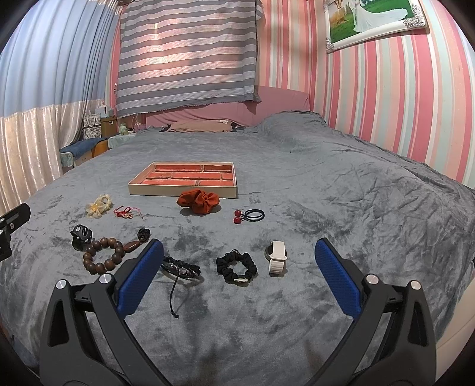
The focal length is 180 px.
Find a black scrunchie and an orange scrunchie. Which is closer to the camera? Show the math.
Black scrunchie: at (221, 262), depth ≈ 28.5 cm
Orange scrunchie: at (202, 201), depth ≈ 42.0 cm
Depths: 28.5 < 42.0
Closer: black scrunchie
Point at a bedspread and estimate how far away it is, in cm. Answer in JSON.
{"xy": [391, 215], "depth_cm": 35.5}
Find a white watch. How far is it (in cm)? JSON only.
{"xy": [276, 254], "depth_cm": 28.7}
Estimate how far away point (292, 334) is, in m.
0.176
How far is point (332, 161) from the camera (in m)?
0.676
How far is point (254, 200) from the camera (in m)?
0.515
